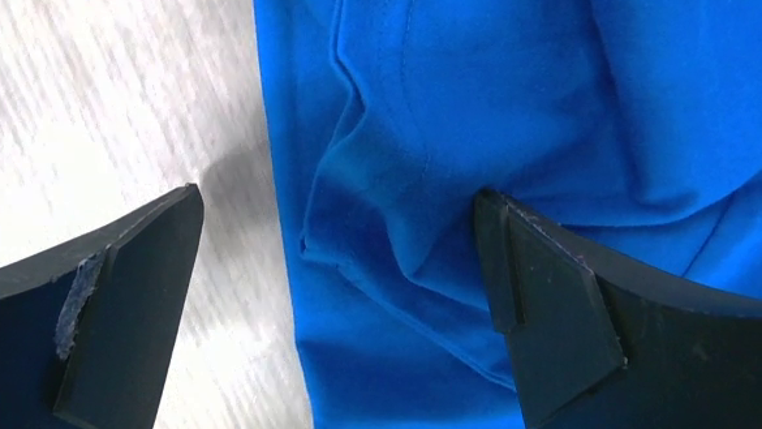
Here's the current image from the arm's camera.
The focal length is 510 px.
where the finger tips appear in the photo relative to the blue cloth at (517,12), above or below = below
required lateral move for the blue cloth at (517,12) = right
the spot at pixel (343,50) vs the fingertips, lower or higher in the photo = higher
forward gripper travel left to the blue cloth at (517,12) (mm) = 32
